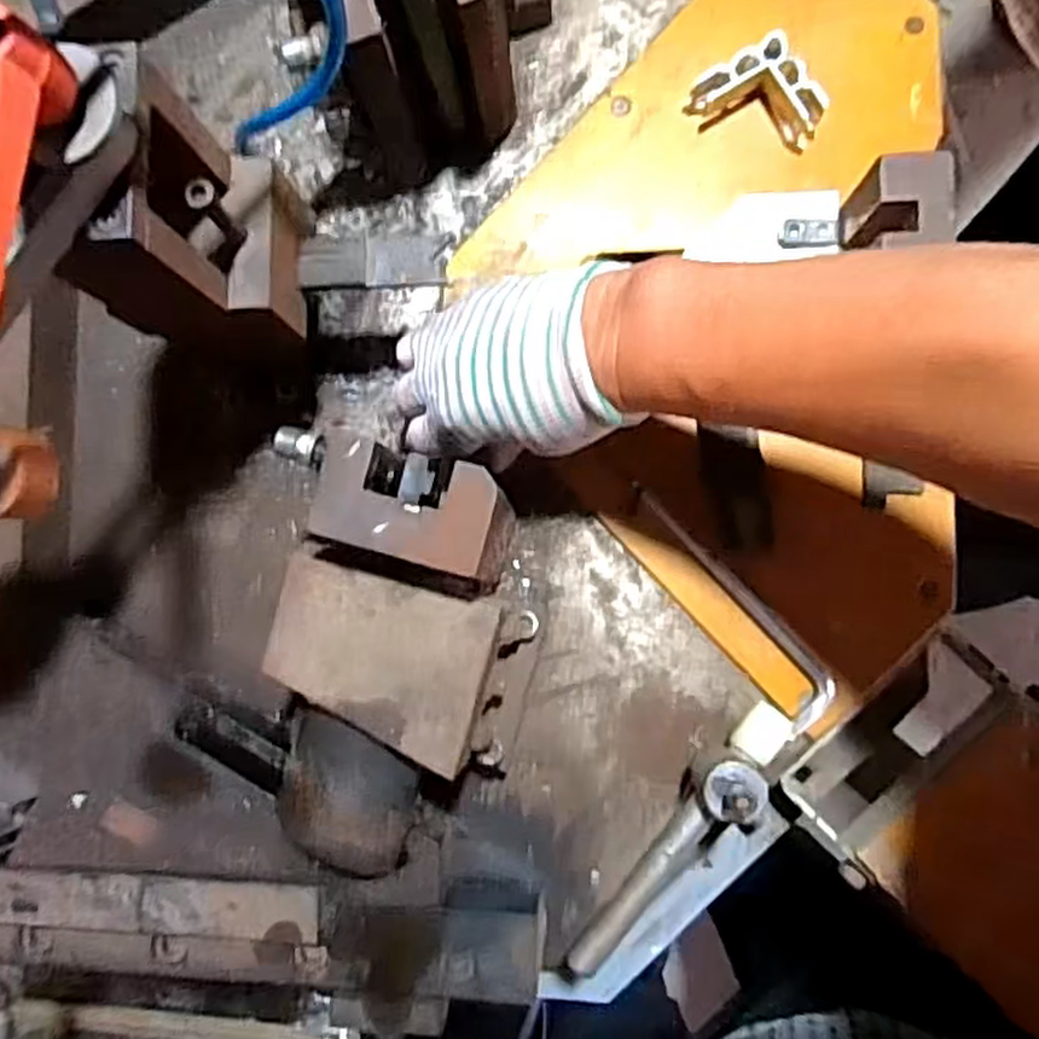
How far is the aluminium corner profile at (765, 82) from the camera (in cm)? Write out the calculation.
Edge pixels: (683, 111), (787, 37)
Physical size ~ 7.1 cm
Apparent size = sqrt((787 - 683)**2 + (111 - 37)**2) = 128 px
Focal length ~ 850 px
Distance = focal length * physical size / apparent size = 850 * 7.1 / 128 = 47.1 cm
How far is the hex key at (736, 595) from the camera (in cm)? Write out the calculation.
Edge pixels: (642, 487), (809, 728)
Physical size ~ 16.1 cm
Apparent size = sqrt((809 - 642)**2 + (728 - 487)**2) = 293 px
Distance = focal length * physical size / apparent size = 850 * 16.1 / 293 = 46.7 cm
